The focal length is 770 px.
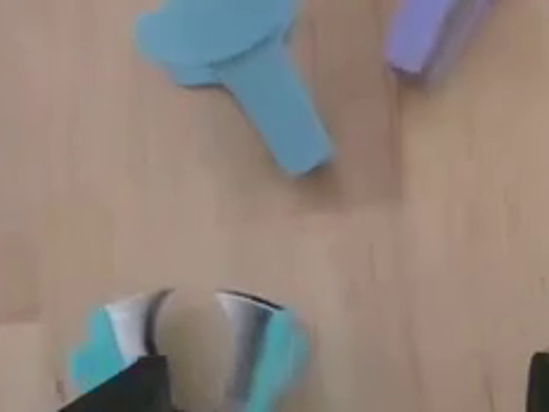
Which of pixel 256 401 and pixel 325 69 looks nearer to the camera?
pixel 256 401

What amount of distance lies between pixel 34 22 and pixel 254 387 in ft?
0.399

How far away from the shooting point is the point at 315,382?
0.569 ft

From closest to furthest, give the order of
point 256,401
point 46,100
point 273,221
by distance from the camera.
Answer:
point 256,401 < point 273,221 < point 46,100

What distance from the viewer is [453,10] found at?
0.560 ft

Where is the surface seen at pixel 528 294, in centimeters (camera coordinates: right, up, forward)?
(5.7, -2.0, 17.0)

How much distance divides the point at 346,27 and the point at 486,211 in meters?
0.059

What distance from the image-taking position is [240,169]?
0.192 meters

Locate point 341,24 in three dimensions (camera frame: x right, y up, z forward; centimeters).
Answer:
(1.7, 4.6, 19.7)

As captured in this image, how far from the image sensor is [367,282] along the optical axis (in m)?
0.177

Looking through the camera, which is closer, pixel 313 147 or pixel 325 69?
pixel 313 147

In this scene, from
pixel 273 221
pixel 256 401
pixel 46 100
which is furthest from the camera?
pixel 46 100

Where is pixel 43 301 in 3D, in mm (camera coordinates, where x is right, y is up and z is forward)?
(-58, -24, 191)

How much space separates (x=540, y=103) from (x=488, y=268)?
42 mm

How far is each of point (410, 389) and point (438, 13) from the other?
0.271 ft

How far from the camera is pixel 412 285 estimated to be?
0.575ft

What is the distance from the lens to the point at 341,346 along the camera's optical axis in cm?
17.4

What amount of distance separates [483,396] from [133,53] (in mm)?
124

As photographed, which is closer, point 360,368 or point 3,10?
point 360,368

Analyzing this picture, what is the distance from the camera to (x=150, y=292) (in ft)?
0.613

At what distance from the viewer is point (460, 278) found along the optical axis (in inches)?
6.84

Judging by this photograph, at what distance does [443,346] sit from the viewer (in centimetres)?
17.0

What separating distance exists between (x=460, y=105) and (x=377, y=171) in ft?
0.084
